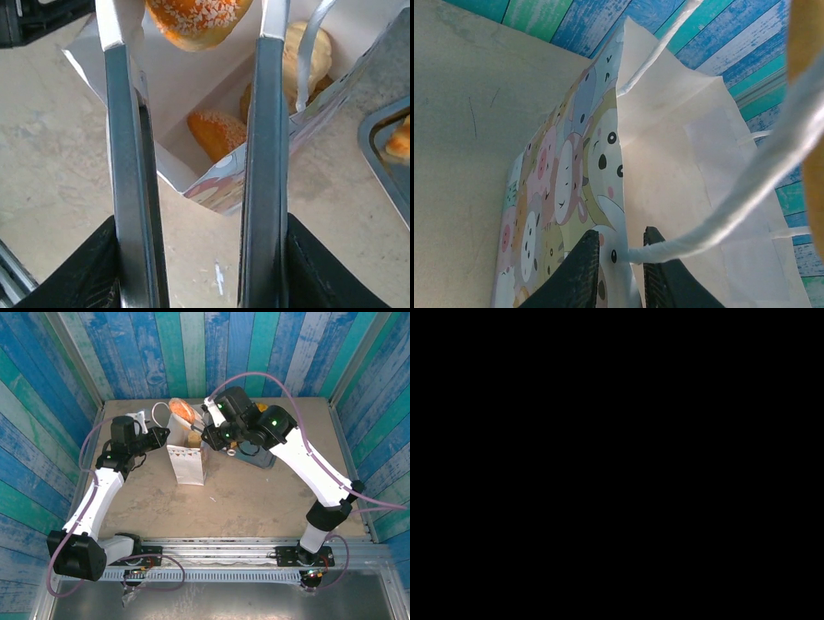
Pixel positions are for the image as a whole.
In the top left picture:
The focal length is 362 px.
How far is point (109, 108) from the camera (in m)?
0.092
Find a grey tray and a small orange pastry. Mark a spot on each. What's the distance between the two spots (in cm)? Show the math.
Grey tray: at (379, 158), depth ≈ 41.4 cm
Small orange pastry: at (217, 133), depth ≈ 41.3 cm
Offset across the image ≈ 19.1 cm
Depth offset = 41.4 - 41.3 = 0.1 cm
Straight-line distance = √(offset across the image² + depth offset²) = √(19.1² + 0.1²) = 19.1 cm
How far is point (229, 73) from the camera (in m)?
0.434
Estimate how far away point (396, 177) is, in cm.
40.6
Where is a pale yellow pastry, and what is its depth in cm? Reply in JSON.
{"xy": [320, 56], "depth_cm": 33.5}
